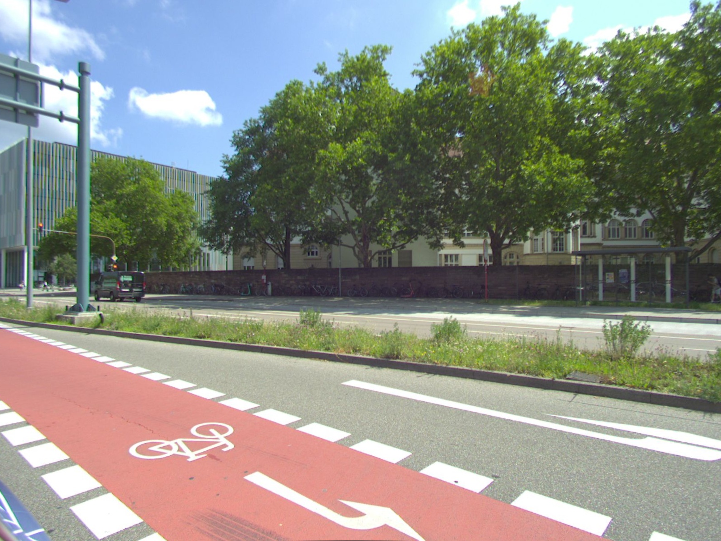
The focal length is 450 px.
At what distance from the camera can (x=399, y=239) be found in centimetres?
3936

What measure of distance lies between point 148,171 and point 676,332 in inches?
2140

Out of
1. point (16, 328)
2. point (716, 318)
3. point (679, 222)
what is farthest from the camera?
point (679, 222)

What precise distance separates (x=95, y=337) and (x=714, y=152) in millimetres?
26950

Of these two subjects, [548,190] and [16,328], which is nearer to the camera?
[16,328]

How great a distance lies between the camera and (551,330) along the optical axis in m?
13.9

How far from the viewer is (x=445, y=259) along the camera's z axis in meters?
63.3

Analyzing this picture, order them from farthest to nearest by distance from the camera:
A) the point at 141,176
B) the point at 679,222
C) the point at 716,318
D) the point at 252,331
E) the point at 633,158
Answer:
the point at 141,176, the point at 679,222, the point at 633,158, the point at 716,318, the point at 252,331

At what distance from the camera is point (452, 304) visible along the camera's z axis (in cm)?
2556

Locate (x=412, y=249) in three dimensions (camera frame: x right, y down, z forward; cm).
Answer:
(511, -199, 4449)

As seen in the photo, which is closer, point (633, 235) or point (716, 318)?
point (716, 318)

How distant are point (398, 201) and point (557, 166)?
8.71 m

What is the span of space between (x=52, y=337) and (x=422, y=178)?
1943 cm

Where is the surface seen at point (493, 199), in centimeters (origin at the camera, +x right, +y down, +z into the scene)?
(777, -400, 2631)

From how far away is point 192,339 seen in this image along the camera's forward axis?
9.29 metres

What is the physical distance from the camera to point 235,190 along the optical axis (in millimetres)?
35126

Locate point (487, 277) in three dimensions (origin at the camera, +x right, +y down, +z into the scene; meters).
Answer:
(7.28, 0.39, 25.95)

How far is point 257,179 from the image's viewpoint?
34749 millimetres

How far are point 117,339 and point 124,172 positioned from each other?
160ft

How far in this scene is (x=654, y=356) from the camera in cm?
594

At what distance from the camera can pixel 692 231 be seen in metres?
31.4

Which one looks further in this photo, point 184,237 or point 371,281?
point 184,237

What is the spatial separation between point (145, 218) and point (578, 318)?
4627 cm
